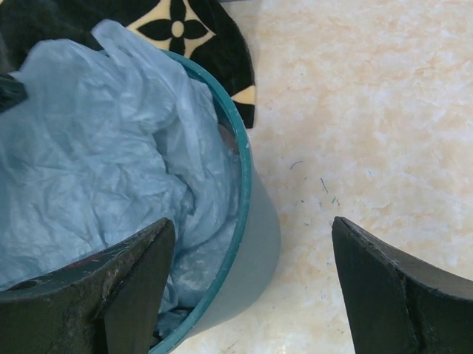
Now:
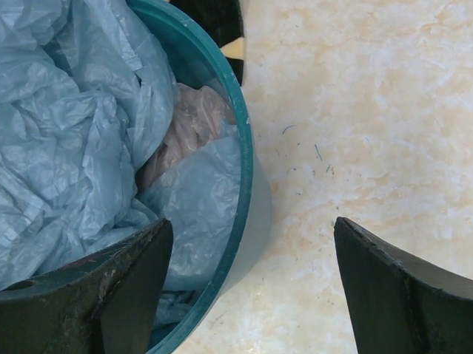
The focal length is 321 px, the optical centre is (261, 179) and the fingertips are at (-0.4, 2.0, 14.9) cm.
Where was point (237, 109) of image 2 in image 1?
[239, 136]
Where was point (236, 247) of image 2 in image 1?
[232, 259]
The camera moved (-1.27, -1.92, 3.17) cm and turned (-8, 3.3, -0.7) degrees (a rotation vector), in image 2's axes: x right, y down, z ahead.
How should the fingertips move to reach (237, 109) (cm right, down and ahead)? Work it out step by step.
In image 1: (239, 136)
Lens distortion: small
With the camera's turn undone = (239, 136) rotated by (8, -3.3, 0.7) degrees = (220, 88)
Parallax in y = 88 − 109 = -21 px
Pixels from centre = 88 − 179 = -91 px
Depth = (focal length × move down − pixels from centre × move ahead) / parallax = (321 × (-1.92) − (-91) × 3.17) / (-21) = (-616.32 − (-288.47)) / (-21) = -327.85 / (-21) = 15.6 cm
Right of the camera = (x − centre x) × depth / focal length = (237 − 261) × 15.6 / 321 = -1.2 cm
Down from the camera = (y − centre y) × depth / focal length = (109 − 179) × 15.6 / 321 = -3.4 cm
From the fingertips = (right, down, depth) − fingertips = (-1.2, -3.4, 15.6) − (-0.4, 2.0, 14.9) = (-0.8, -5.4, 0.7) cm
Would the fingertips close on that exact spot? no
